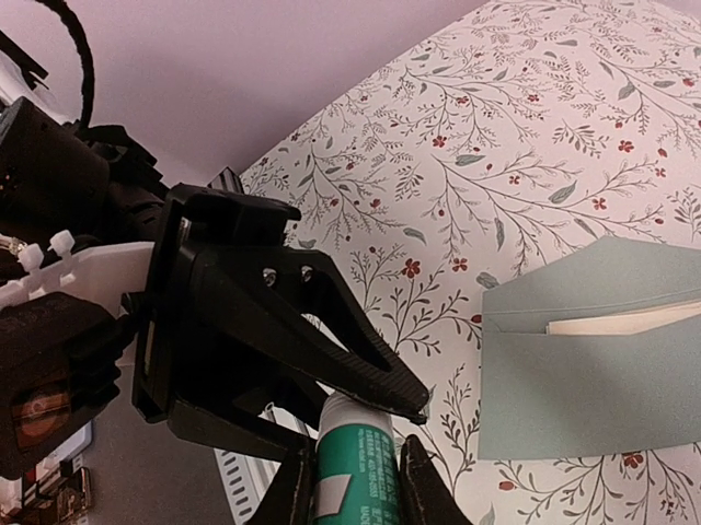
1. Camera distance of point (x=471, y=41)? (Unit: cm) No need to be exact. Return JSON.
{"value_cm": 48}
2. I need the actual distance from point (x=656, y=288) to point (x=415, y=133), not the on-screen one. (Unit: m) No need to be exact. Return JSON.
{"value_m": 0.32}
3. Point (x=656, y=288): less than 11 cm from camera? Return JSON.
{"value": false}
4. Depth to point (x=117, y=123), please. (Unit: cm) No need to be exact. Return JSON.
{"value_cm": 49}
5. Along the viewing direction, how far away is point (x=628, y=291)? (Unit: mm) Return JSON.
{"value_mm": 231}
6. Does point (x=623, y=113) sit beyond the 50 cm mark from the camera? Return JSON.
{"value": false}
